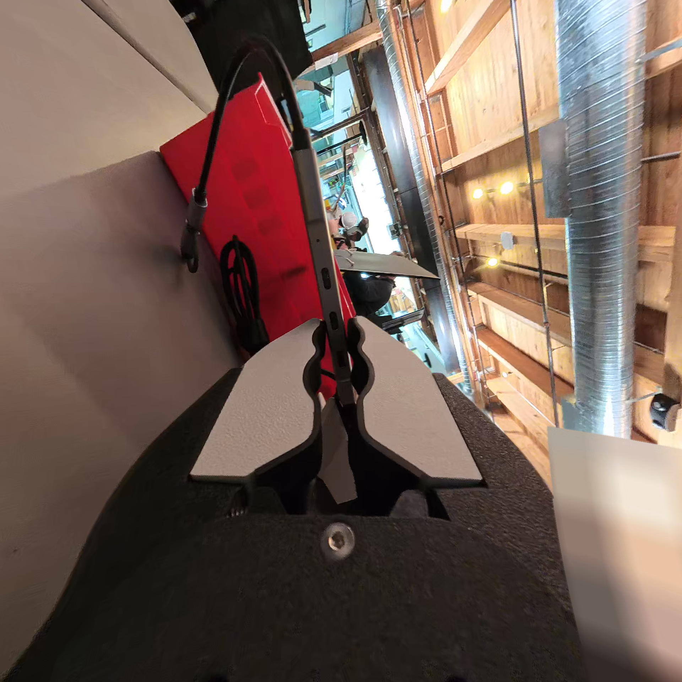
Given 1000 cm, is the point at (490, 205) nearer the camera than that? yes
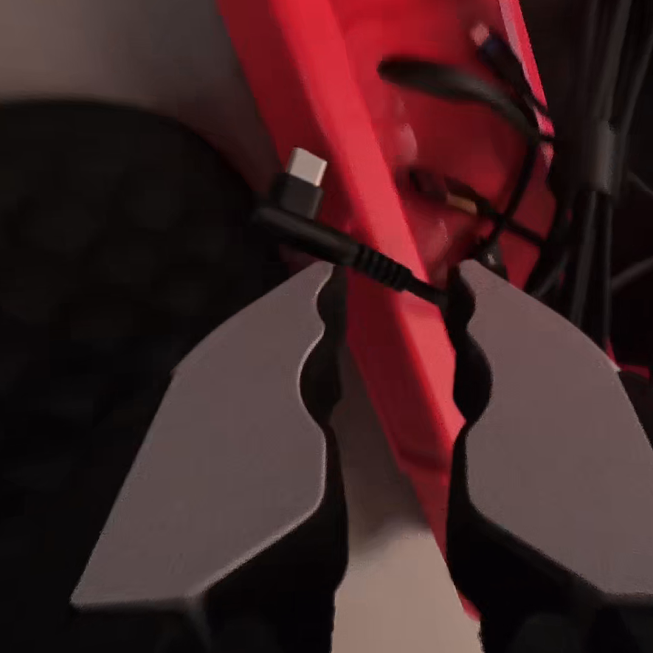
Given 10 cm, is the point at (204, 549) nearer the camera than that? yes
